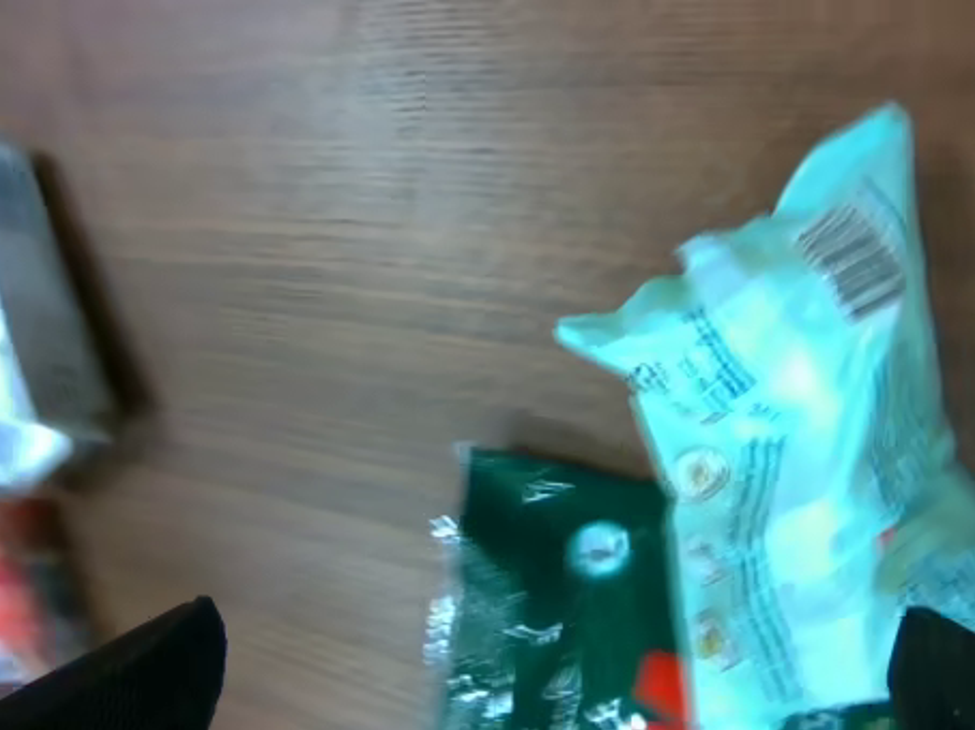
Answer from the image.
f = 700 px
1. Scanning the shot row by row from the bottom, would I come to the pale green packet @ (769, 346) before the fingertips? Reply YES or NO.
NO
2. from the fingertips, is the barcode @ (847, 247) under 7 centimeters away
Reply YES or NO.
NO
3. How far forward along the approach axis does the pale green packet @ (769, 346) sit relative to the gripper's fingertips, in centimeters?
5.5
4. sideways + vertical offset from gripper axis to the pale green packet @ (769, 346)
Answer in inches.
right by 1.6 / up by 0.8
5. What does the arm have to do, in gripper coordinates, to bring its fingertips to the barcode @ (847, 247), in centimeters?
right by 5.5 / up by 4.0 / forward by 6.0
